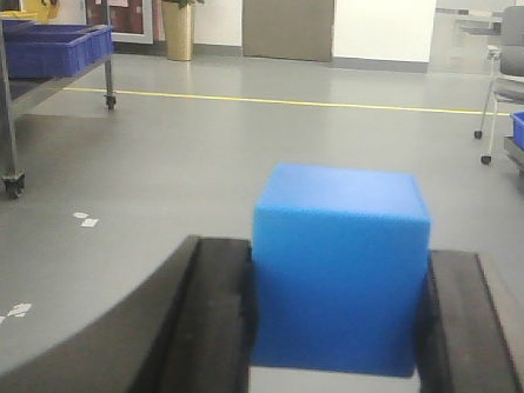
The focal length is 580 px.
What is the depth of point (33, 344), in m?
1.622
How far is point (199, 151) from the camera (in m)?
3.150
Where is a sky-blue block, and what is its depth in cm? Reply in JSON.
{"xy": [342, 234], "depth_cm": 10.2}
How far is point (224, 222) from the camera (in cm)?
238.2
